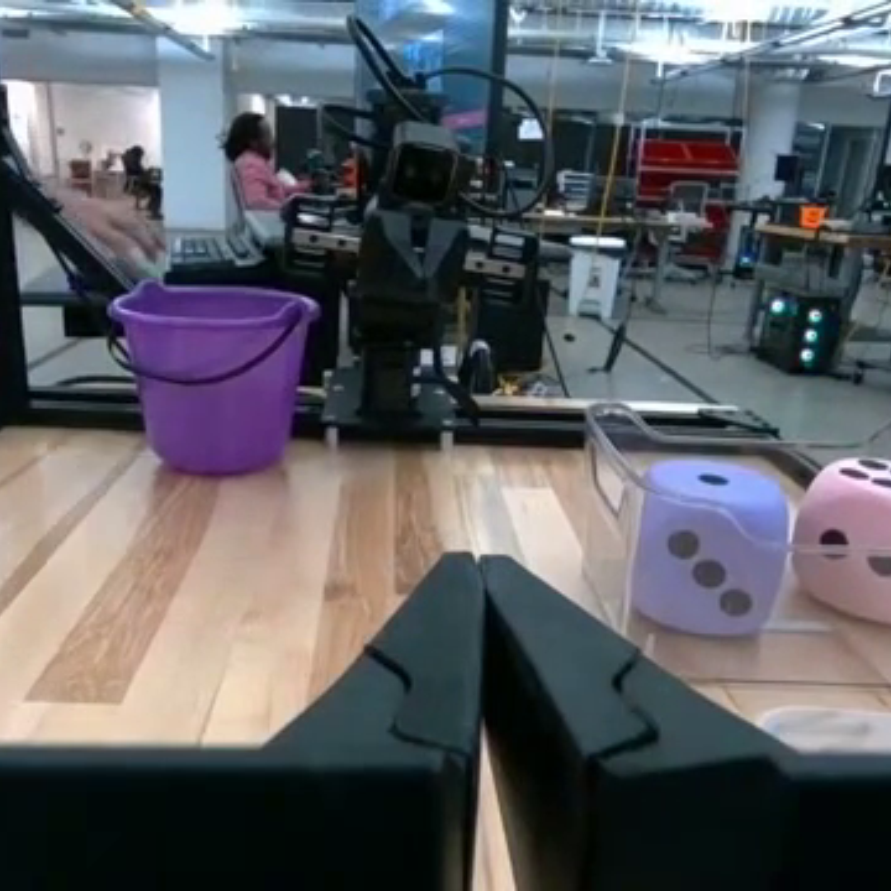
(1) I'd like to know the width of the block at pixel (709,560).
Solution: 76 mm
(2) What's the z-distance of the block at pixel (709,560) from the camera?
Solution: 439 mm
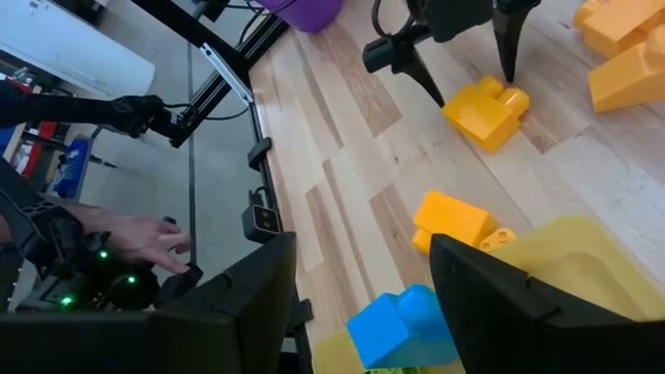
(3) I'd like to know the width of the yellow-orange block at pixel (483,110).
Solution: 66 mm
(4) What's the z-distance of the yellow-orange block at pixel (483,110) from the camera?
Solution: 328 mm
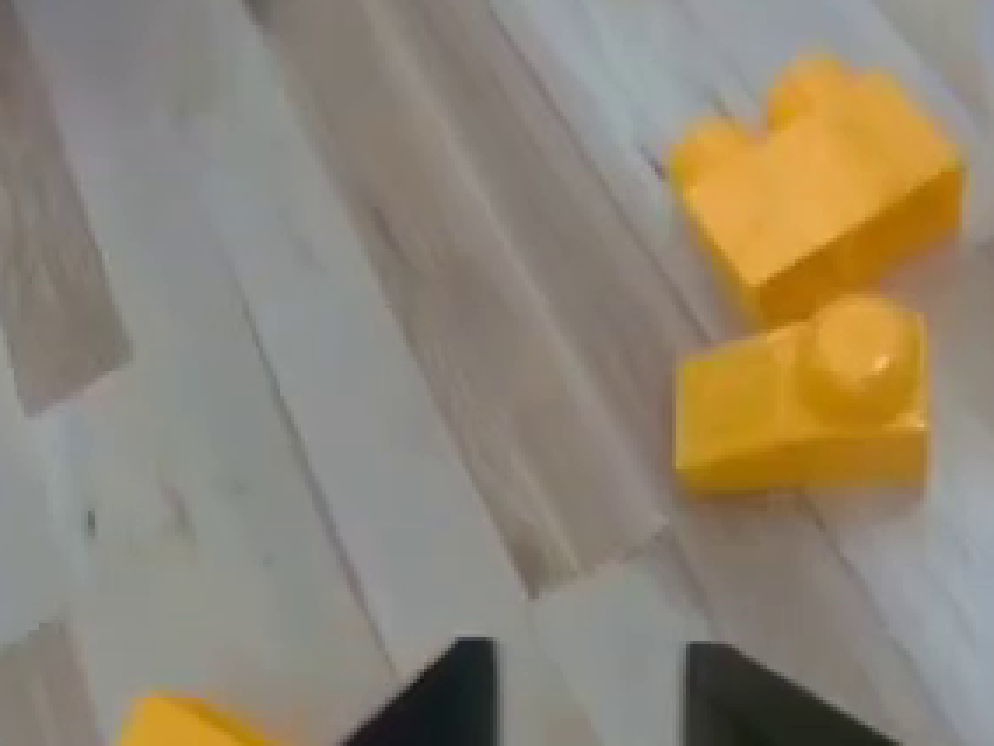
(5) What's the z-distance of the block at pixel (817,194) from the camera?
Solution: 298 mm
